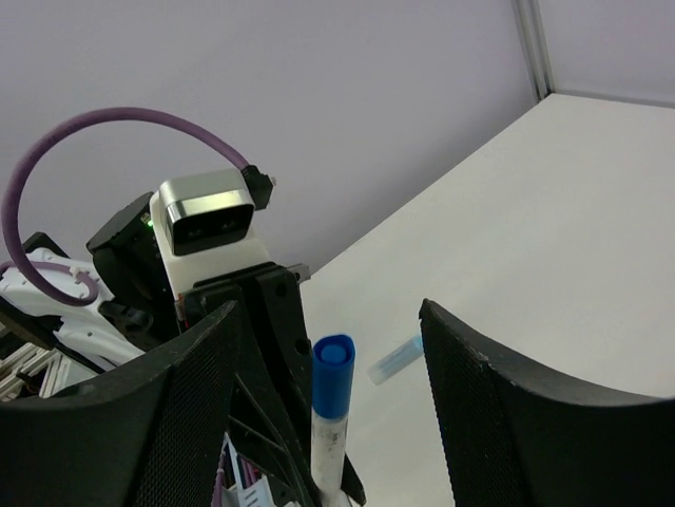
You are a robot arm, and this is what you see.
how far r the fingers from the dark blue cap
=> roughly 0.5 inches
